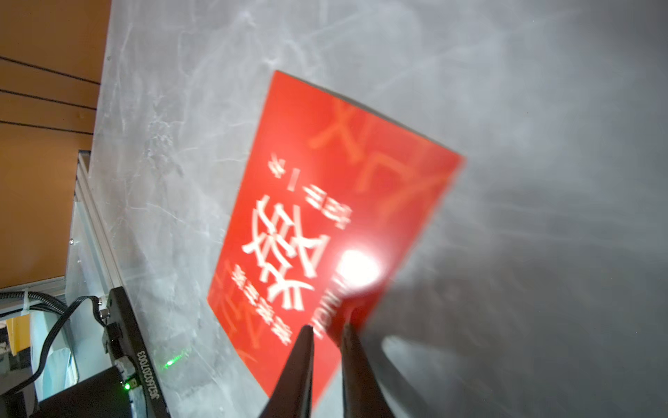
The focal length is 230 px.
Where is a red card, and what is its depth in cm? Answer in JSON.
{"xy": [346, 180], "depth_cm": 9.4}
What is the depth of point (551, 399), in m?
0.063
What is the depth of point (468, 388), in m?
0.074
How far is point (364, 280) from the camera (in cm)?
9.2
